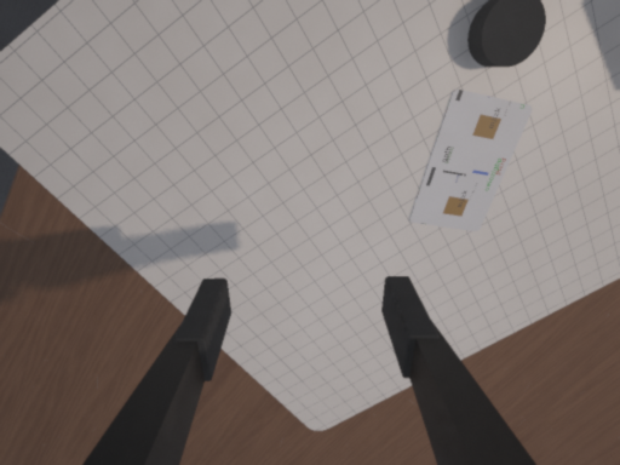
How far away does the cap at pixel [506, 32] sit from the point where this was shot (inches)? Answer in JSON. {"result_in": 6.9}
Which is at a greater distance from the camera, the point at [306, 395] or the point at [91, 105]? Answer in JSON. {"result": "point at [306, 395]"}
What depth does the camera see the point at [254, 91] at (inches)? Answer in JSON. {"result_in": 7.4}
Guess how far the point at [397, 162] is from the lens. Measure in inches. Answer in JSON. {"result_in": 8.4}
Which of these is closer to the viewer: the point at [362, 320] or the point at [401, 199]? Answer in JSON. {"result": "point at [401, 199]"}
